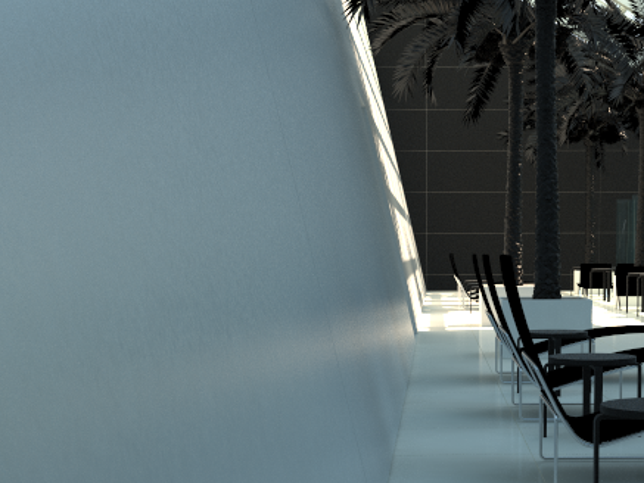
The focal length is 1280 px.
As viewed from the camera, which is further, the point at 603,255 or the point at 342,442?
the point at 603,255

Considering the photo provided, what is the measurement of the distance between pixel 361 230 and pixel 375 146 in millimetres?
9174

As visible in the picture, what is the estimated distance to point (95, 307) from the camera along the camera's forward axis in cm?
189

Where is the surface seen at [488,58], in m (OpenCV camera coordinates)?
(2.68, -2.90, 20.94)

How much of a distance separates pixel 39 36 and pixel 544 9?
1310 cm

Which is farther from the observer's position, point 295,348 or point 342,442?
point 342,442

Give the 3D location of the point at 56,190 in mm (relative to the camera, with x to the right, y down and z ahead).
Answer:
(-364, -65, 1858)

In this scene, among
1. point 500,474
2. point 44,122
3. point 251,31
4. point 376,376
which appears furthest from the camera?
point 376,376

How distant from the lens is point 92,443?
1699 millimetres

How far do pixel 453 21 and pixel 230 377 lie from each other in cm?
1627

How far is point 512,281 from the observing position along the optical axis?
6.25 meters

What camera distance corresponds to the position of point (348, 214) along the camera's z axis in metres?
8.53

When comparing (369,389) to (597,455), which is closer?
(597,455)

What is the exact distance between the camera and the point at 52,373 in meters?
1.62

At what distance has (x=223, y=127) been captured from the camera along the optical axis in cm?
367

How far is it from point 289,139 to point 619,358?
10.3 feet

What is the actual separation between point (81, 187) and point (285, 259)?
238 cm

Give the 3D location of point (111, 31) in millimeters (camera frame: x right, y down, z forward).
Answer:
(-383, -379, 2504)

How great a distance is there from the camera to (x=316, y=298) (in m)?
5.08

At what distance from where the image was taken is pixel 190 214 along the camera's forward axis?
9.31ft

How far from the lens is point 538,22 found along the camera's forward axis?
14.6 meters

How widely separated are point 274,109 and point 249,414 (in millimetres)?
2503

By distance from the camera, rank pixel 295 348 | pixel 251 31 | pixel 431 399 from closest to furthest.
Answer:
pixel 295 348, pixel 251 31, pixel 431 399
